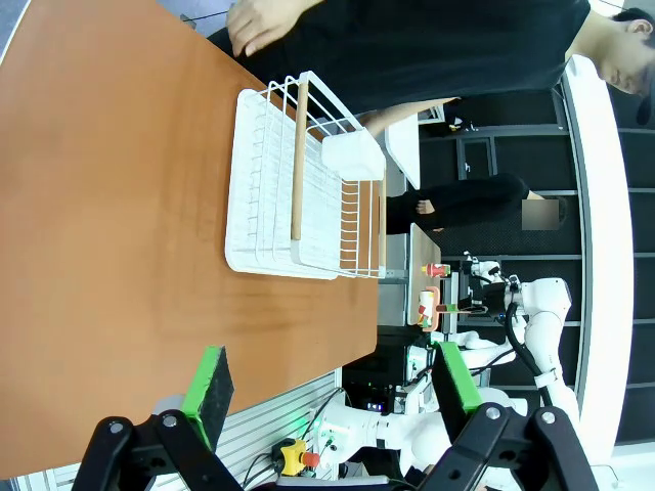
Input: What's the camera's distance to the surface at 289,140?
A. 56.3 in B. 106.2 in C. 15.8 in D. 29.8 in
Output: D
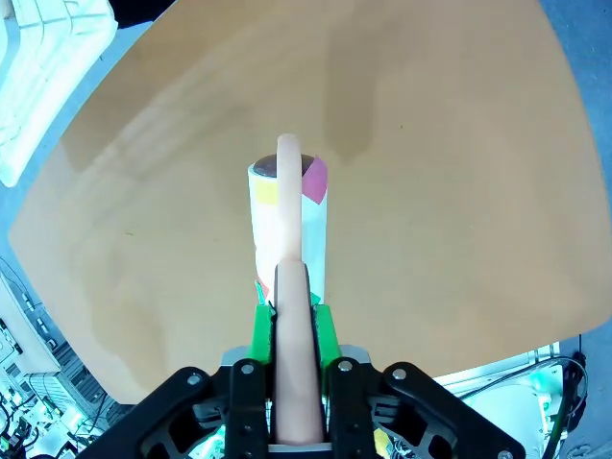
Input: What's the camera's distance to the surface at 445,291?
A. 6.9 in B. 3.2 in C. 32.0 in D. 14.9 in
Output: D
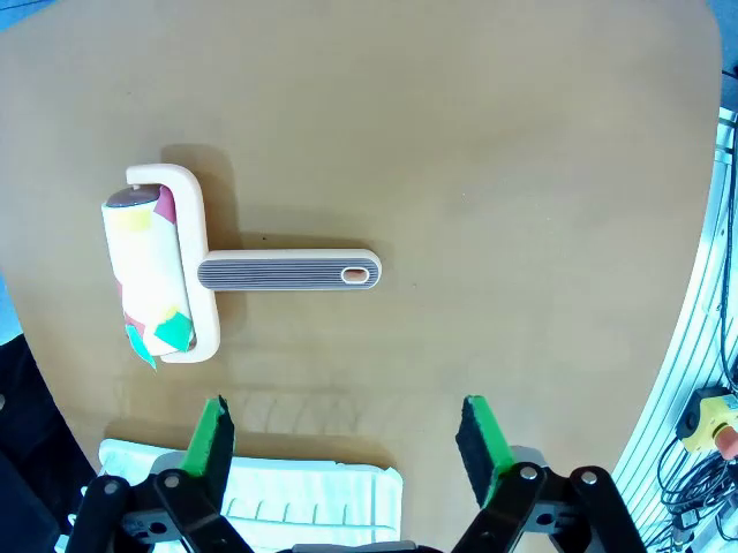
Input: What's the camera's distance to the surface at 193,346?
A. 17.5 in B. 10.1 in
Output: B
